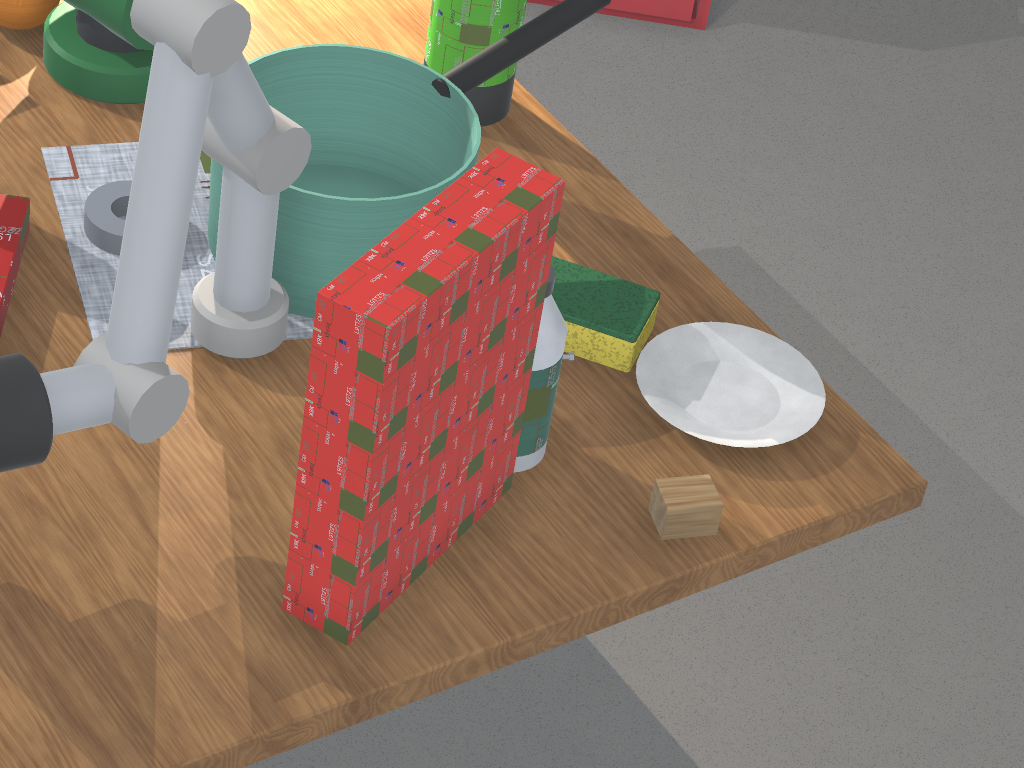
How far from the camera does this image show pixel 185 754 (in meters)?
1.762

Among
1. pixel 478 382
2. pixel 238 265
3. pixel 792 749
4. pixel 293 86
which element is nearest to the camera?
pixel 478 382

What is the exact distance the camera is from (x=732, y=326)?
2.137m

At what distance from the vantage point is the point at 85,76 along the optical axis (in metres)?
2.260

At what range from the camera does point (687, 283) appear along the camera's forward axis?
2197 millimetres

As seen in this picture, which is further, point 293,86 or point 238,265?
point 293,86

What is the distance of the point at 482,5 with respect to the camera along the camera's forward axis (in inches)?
88.15

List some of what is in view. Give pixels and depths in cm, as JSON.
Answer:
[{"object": "plate", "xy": [730, 384], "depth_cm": 210.3}, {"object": "sponge", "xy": [603, 314], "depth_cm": 209.6}]

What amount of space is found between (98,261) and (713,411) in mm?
474

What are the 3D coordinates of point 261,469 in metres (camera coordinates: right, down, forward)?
(-0.175, 0.060, 1.971)

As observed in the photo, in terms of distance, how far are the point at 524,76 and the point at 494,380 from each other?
87.47 inches

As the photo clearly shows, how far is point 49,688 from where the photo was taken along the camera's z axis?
1789 millimetres

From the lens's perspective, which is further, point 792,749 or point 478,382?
point 792,749

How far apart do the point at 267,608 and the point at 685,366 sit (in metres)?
0.412

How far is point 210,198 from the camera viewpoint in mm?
2130

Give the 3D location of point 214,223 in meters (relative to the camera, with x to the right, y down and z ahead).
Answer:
(-0.224, -0.121, 2.122)

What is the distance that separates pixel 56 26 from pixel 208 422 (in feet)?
1.493

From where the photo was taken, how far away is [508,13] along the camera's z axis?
2252 mm
